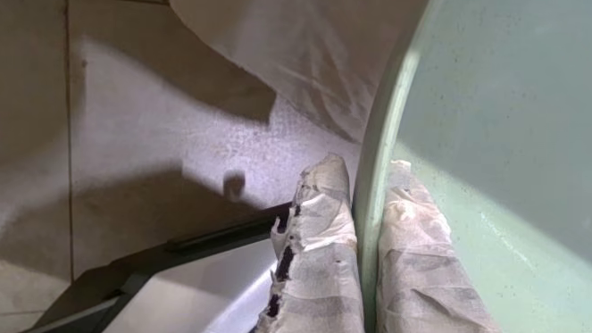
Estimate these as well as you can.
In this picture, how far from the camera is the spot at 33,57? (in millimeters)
about 594 millimeters
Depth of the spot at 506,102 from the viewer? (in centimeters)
about 16.9 centimeters
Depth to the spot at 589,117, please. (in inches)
about 7.1 inches
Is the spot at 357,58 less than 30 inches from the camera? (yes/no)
yes
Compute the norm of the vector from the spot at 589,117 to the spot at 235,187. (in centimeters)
about 53.8 centimeters
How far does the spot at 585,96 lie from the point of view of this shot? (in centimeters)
about 17.9 centimeters
